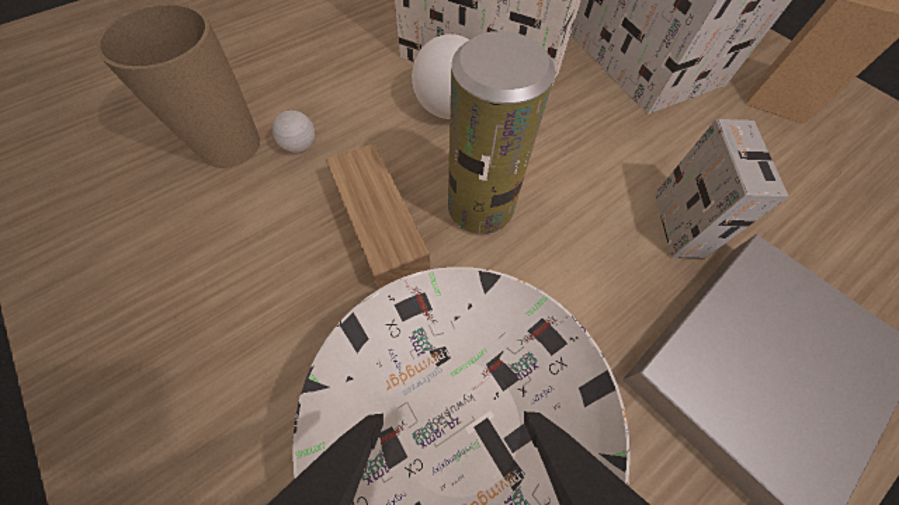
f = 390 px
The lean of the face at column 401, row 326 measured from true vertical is 37 degrees.
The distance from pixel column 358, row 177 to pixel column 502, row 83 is 14.4cm.
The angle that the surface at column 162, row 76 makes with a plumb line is 2 degrees.
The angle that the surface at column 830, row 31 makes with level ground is 90 degrees.
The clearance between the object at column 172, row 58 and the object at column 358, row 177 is 7.3cm.
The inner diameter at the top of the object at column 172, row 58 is 6.3cm.
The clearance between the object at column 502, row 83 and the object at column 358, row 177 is 3.2cm.
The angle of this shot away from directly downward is 27 degrees.
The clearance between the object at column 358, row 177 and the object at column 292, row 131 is 3.4cm.
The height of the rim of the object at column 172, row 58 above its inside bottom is 9.6cm.
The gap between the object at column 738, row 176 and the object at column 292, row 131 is 29.0cm.
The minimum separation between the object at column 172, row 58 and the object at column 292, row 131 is 1.7cm.
